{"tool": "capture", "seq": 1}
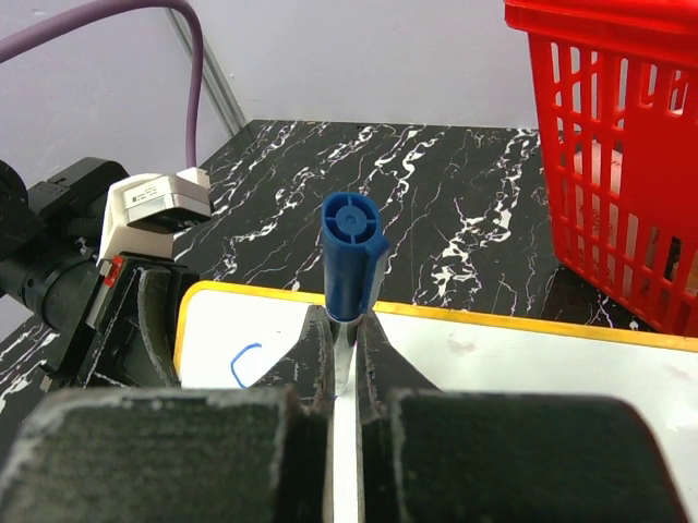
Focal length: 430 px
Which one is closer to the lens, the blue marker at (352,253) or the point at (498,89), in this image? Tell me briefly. Pretty sure it's the blue marker at (352,253).
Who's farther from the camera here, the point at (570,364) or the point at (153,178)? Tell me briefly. The point at (153,178).
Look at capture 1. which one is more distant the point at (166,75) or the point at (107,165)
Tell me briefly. The more distant is the point at (166,75).
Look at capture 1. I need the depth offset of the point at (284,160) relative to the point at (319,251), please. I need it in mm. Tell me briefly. 173 mm, approximately.
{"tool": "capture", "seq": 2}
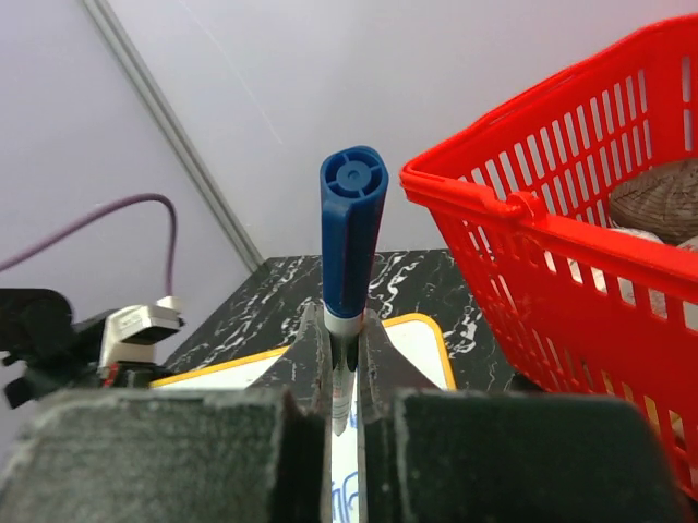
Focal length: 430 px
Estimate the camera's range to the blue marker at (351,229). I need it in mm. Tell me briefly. About 77 mm from the camera.
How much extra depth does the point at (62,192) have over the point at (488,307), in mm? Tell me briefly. 290 mm.
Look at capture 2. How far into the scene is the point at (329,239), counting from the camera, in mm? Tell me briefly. Looks like 81 mm.
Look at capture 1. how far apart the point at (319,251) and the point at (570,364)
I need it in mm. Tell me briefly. Just about 350 mm.
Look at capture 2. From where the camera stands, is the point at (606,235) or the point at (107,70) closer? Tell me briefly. The point at (606,235), I think.
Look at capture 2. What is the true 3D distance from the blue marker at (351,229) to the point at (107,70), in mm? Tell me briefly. 850 mm or so.
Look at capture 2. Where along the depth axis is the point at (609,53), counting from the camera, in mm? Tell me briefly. Around 395 mm.
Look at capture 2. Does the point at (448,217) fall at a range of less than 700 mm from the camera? Yes
